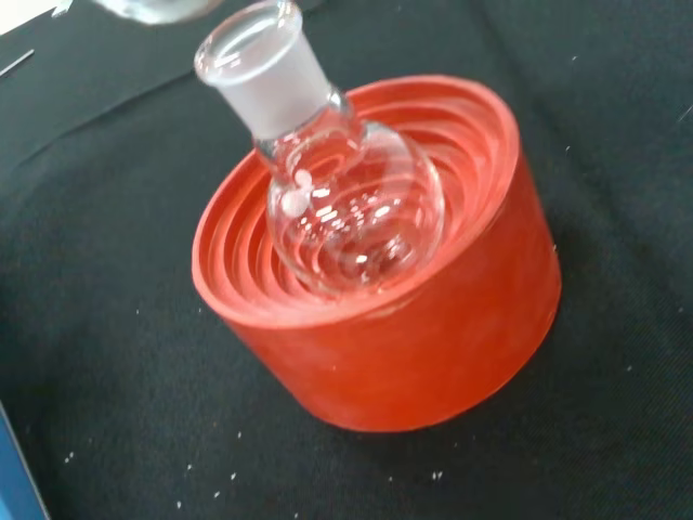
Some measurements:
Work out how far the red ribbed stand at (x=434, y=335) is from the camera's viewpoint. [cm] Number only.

15.4

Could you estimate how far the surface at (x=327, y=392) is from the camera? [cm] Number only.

17.1

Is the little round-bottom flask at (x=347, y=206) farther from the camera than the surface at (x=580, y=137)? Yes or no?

No.

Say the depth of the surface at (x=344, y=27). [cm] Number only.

35.9

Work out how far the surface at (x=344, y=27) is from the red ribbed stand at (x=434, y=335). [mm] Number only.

251

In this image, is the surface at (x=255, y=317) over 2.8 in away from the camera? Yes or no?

Yes.

